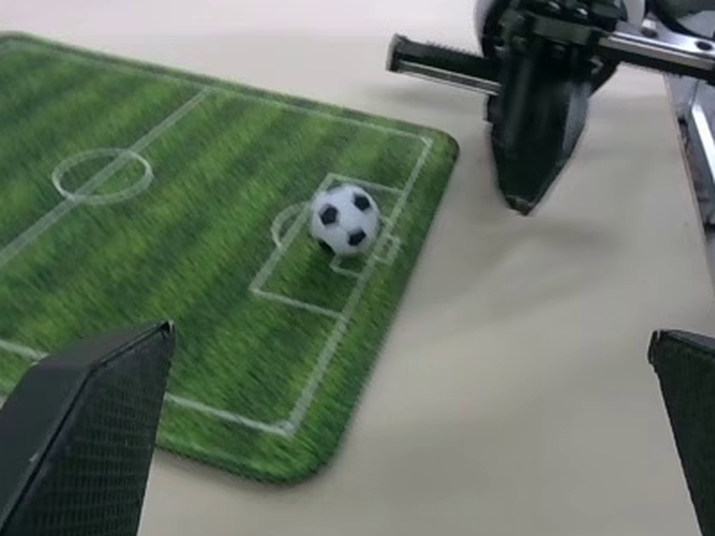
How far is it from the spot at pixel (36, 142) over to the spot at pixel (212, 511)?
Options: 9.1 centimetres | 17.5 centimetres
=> 17.5 centimetres
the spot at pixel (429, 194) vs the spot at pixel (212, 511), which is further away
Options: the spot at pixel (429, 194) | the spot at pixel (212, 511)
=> the spot at pixel (429, 194)
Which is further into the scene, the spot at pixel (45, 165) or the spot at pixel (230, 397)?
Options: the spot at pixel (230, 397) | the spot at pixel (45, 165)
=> the spot at pixel (45, 165)
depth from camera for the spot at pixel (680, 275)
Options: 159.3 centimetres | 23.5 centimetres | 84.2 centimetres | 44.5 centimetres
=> 23.5 centimetres
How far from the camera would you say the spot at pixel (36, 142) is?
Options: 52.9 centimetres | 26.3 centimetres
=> 26.3 centimetres
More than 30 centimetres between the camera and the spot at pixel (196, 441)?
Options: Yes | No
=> No
